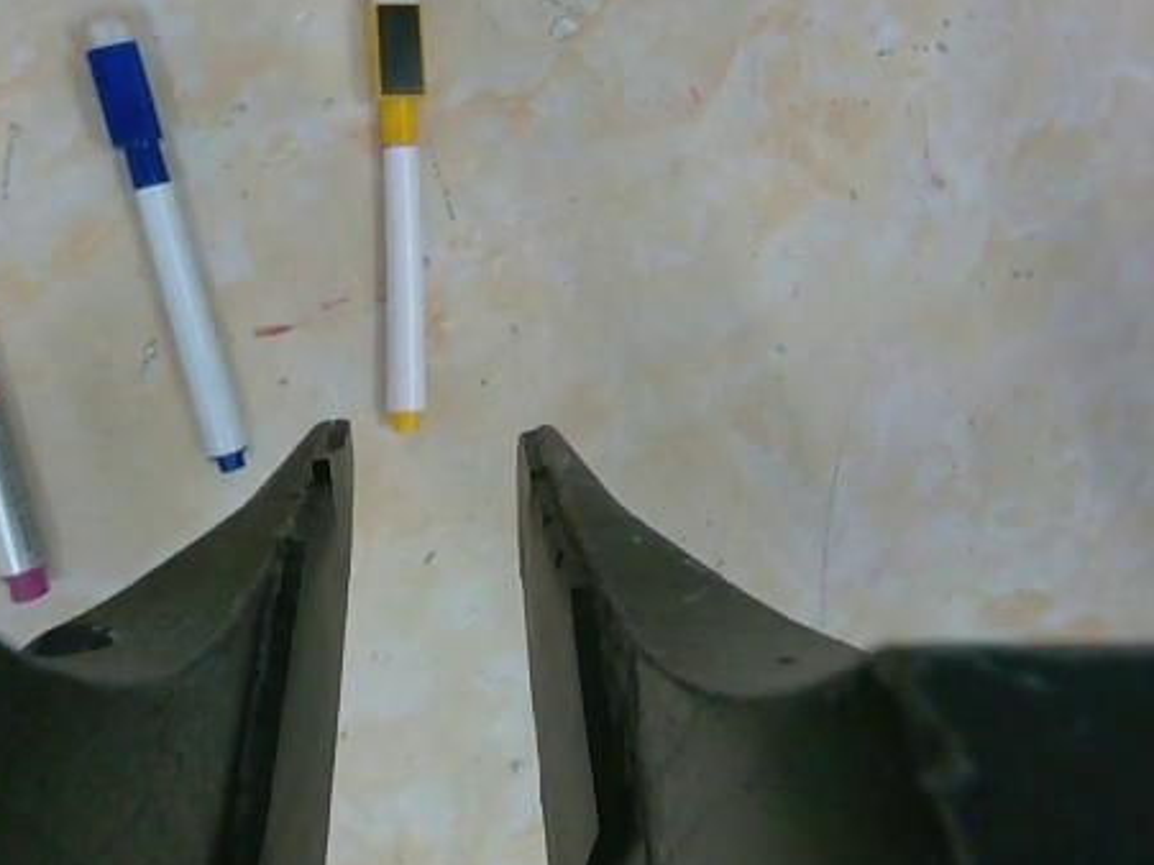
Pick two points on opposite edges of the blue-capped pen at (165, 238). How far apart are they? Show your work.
Physical span ≈ 11.3 cm
Edges: (103, 18), (232, 471)
Span in the image = √((232 − 103)² + (471 − 18)²) = 471 px
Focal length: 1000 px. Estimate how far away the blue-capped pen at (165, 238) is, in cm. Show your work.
Depth = focal length × physical span / span in the image = 1000 × 11.3 / 471 = 24.0 cm
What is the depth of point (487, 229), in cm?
26.5
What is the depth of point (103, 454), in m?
0.243
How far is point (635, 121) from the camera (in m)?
0.275
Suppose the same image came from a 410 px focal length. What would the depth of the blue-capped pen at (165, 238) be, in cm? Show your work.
Depth = focal length × physical span / span in the image = 410 × 11.3 / 471 = 9.8 cm
